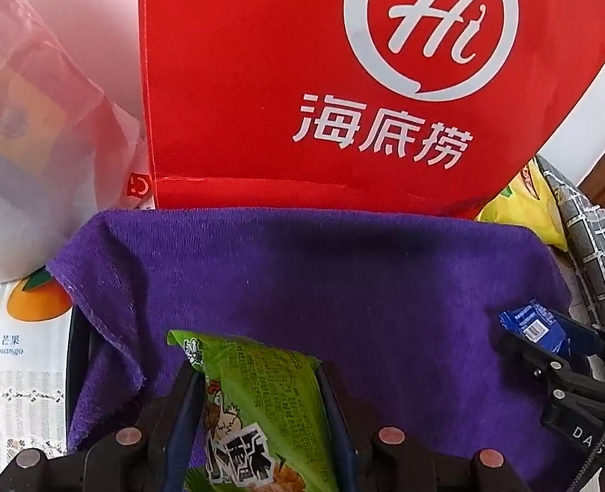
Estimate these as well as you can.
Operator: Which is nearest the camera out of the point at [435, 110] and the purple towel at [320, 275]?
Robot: the point at [435, 110]
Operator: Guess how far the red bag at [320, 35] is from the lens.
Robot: 113 mm
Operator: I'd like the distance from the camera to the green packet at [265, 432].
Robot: 78 mm
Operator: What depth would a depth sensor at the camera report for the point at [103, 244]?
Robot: 143 mm
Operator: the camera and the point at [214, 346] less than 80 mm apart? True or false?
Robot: false
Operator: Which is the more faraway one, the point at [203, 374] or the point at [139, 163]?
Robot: the point at [139, 163]
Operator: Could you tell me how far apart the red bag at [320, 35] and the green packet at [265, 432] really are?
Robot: 133 mm
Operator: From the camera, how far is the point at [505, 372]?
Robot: 199 mm
